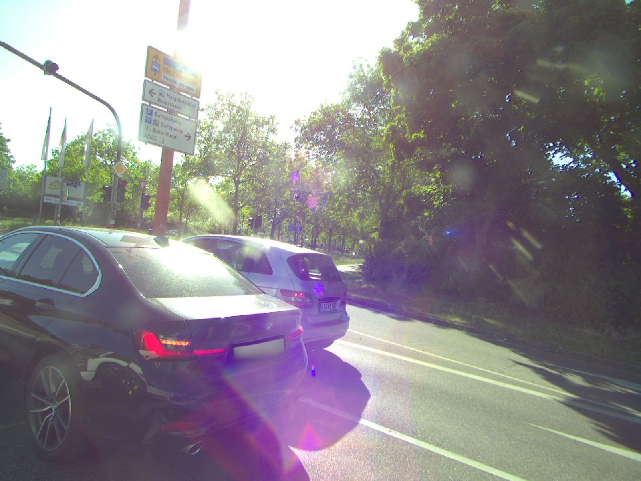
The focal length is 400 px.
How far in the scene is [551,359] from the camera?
857 centimetres

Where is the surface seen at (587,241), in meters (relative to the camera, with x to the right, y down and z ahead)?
(9.62, 0.06, 14.80)

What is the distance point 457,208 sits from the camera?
505 inches

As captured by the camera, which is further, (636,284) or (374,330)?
(636,284)

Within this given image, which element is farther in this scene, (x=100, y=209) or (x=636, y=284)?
(x=100, y=209)

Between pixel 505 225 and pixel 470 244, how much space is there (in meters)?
1.52

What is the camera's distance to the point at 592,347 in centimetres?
953

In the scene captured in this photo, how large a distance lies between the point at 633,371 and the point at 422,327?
4295 millimetres

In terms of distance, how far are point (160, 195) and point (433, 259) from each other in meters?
45.6

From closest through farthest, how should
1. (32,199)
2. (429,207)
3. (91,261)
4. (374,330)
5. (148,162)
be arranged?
(91,261) → (374,330) → (429,207) → (32,199) → (148,162)

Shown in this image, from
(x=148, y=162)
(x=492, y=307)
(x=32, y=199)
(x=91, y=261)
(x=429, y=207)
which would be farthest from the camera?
(x=148, y=162)

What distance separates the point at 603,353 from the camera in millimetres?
9232

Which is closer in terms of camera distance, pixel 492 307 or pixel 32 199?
pixel 492 307

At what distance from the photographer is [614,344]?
33.5 ft

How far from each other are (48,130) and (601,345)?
38.7m

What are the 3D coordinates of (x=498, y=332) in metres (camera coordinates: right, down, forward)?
(4.60, 2.30, 10.42)

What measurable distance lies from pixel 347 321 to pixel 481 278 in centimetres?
989

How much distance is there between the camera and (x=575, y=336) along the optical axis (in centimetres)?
1077

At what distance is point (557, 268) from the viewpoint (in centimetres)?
1301

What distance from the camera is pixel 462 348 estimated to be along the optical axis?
8.30 m

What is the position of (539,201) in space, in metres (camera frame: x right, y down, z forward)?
(8.30, -1.42, 15.52)

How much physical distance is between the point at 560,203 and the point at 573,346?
7667 mm

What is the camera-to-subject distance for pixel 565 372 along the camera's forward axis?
7454 millimetres
